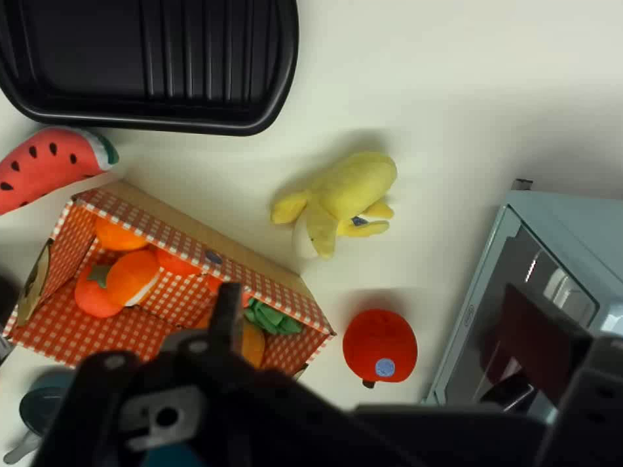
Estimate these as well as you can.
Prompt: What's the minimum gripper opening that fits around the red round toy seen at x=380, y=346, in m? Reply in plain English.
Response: Width-wise, the red round toy seen at x=380, y=346 comes in at 0.08 m.

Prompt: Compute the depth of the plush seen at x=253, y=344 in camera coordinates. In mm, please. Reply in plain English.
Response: The range from the camera to the plush seen at x=253, y=344 is 504 mm.

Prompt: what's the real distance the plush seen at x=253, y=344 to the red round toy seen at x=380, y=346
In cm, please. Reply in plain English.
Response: The Euclidean distance from the plush seen at x=253, y=344 to the red round toy seen at x=380, y=346 measures 13 cm.

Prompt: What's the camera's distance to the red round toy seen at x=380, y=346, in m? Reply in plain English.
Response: Seen from the camera, the red round toy seen at x=380, y=346 lies at a depth of 0.50 m.

